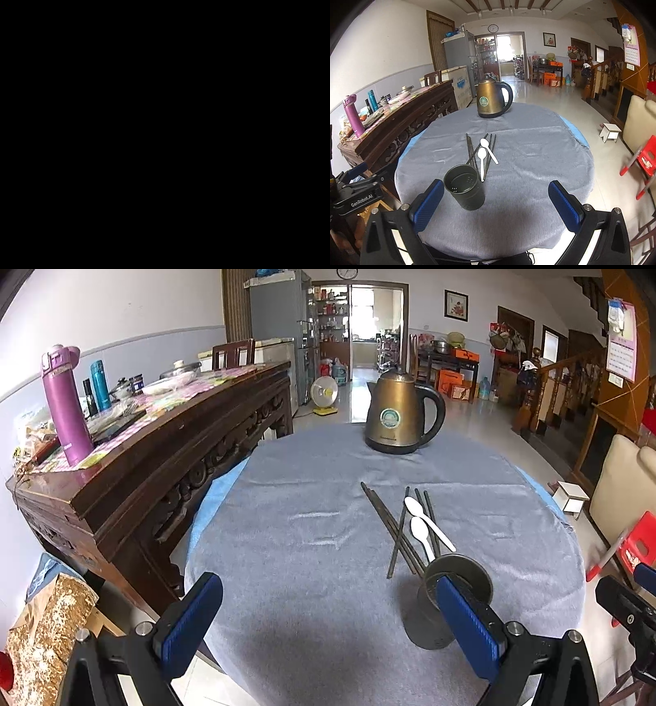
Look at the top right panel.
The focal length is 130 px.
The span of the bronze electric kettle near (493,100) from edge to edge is 19.6 cm.
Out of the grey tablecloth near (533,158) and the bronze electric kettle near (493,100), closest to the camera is the grey tablecloth.
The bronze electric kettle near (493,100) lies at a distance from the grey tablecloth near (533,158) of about 38.0 cm.
